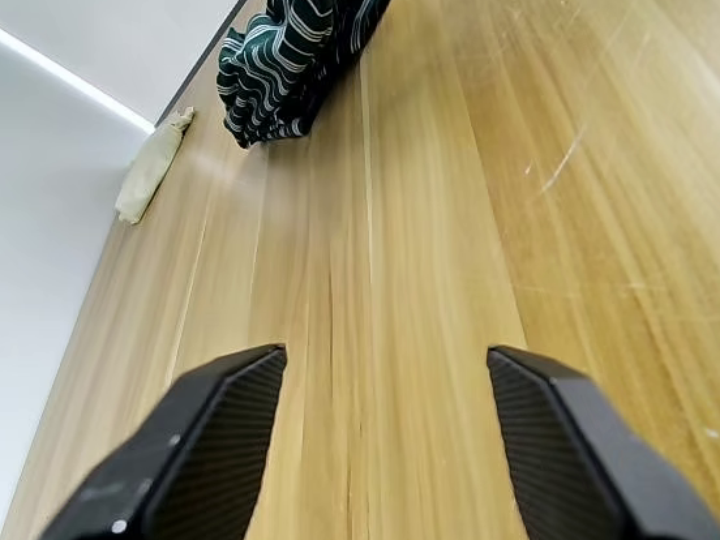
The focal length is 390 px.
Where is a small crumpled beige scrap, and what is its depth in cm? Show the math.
Position in the image: (153, 166)
Endpoints: (120, 219), (179, 113)
Size in the image = sqrt((179 - 120)**2 + (219 - 113)**2) = 121 px
Actual size ~ 21.0 cm
Depth = focal length * actual size / size in the image = 390 * 21.0 / 121 = 67.7 cm
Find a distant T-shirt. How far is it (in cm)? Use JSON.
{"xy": [298, 42], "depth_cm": 29.3}
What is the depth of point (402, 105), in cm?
26.8
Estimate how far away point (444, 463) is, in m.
0.159
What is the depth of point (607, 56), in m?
0.173
